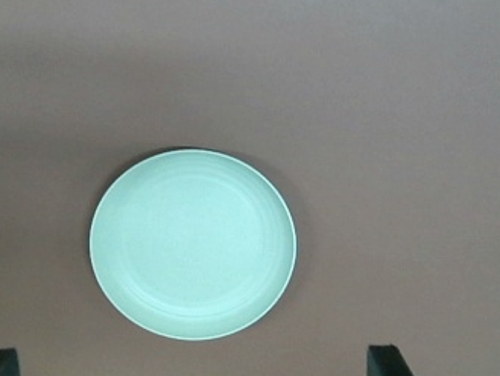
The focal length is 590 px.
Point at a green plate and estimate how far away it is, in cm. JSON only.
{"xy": [195, 245], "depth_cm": 65.4}
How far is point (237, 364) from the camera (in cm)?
70.3
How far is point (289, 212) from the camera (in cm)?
63.1
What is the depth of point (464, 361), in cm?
70.4
